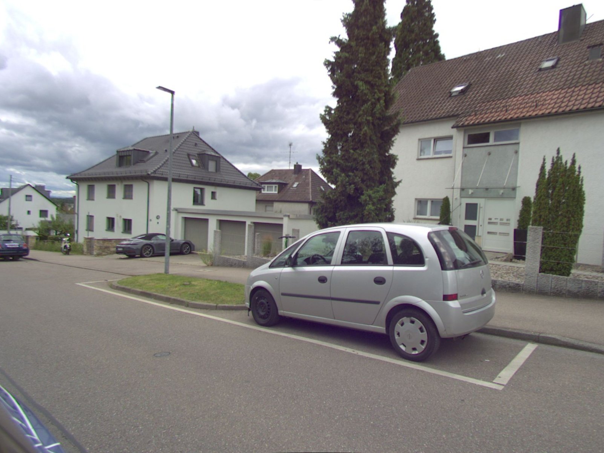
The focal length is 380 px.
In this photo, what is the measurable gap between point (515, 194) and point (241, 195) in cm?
2626

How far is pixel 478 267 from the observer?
438cm

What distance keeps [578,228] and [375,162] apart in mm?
5960

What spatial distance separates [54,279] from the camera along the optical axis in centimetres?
1395

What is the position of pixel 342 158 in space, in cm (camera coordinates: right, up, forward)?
(138, 226, 1282)

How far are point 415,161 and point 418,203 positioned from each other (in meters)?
1.96

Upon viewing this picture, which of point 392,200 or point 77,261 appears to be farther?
point 77,261

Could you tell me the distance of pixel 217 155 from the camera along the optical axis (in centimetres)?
3587

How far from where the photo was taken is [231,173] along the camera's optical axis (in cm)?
3609

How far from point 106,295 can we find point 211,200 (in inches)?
941

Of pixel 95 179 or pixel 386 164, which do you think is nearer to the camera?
pixel 386 164

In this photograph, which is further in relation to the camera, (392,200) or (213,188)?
(213,188)

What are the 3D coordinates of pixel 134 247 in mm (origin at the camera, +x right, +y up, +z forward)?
(-9028, -1126, 20859)

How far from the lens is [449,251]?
4237mm

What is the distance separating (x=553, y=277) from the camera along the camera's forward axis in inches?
292

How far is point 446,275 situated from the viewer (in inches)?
160

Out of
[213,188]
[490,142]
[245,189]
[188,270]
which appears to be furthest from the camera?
[245,189]

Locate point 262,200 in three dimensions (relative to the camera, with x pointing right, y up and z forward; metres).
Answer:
(-4.74, 3.09, 45.96)

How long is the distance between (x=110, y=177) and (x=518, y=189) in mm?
31067

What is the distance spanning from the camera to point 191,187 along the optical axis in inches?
1245

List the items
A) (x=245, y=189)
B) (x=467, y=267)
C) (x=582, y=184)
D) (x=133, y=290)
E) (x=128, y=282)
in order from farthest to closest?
(x=245, y=189)
(x=128, y=282)
(x=133, y=290)
(x=582, y=184)
(x=467, y=267)

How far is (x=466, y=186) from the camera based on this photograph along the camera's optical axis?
1496cm

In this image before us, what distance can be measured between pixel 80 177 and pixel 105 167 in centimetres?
236
